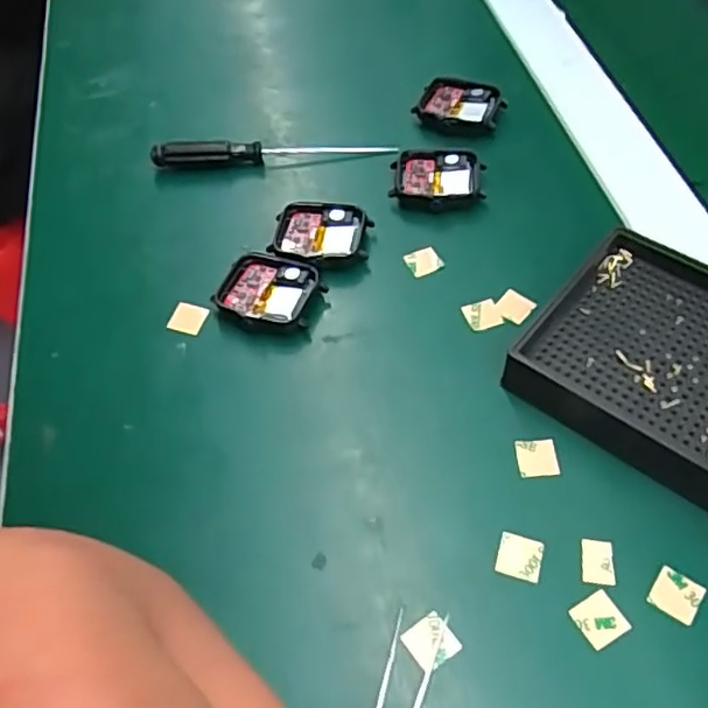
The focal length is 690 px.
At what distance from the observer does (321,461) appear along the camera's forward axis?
27.8cm

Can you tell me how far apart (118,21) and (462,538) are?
17.48 inches

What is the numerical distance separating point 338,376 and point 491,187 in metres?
0.142

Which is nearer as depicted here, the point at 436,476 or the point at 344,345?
the point at 436,476

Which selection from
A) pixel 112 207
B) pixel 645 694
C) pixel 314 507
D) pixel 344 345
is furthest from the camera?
pixel 112 207

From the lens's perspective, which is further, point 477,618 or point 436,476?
point 436,476

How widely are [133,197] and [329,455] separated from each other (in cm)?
19.4

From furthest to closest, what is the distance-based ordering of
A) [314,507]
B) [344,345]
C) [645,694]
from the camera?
[344,345] > [314,507] > [645,694]

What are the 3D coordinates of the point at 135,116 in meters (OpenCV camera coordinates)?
(-0.131, -0.143, 0.418)

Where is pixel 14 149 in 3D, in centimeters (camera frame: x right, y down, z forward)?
(-32.5, -19.5, 66.8)

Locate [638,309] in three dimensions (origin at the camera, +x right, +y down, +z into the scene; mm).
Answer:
(122, -19, 291)

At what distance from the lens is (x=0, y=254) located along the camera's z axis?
83.7cm

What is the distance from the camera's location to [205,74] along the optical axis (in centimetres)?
44.2

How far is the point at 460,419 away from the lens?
285 millimetres

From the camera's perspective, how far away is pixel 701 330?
11.06 inches

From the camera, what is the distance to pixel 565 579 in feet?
0.793

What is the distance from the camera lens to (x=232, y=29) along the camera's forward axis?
0.462 meters

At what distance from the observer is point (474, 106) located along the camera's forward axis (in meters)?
0.388

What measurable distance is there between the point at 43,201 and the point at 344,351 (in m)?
0.195

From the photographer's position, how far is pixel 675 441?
0.838 feet

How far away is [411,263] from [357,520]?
0.133 meters

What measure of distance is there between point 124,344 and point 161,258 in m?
0.052

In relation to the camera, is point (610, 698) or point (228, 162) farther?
point (228, 162)
